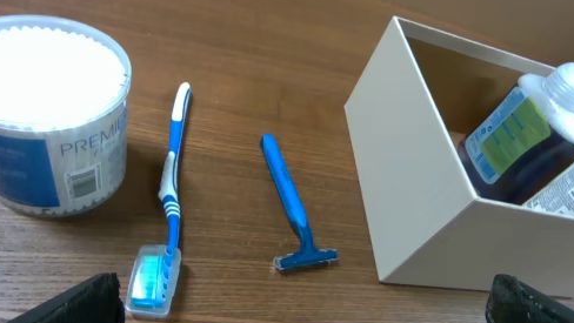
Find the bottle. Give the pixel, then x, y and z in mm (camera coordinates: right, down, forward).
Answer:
(529,122), at (199, -32, 300)

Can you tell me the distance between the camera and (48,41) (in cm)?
20.7

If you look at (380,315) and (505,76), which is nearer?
(380,315)

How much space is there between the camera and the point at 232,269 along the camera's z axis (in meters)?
0.24

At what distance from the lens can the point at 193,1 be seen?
42.4 cm

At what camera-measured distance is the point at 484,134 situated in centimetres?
34.5

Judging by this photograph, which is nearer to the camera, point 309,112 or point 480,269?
point 480,269

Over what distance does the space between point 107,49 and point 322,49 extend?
273 millimetres

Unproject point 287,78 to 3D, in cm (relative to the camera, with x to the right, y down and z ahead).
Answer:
(0.1, -8.4, 38.5)

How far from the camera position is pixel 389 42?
1.001 feet

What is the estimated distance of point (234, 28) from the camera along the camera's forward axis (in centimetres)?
41.4

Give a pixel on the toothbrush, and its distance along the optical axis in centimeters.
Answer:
(171, 181), 25.5 centimeters

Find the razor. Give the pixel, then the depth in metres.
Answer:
(287, 200), 0.269 metres

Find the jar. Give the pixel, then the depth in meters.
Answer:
[35,110], 0.179 meters

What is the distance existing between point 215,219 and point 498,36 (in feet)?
2.06

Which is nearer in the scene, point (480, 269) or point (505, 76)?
point (480, 269)

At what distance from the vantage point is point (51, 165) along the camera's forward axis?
7.57 inches

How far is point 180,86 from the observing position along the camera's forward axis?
33.1 centimetres

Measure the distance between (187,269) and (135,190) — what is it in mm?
65

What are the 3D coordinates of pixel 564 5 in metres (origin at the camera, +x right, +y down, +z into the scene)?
(0.461, -0.261, 0.604)

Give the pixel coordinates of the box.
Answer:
(412, 181)

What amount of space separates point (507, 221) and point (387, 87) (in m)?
0.14
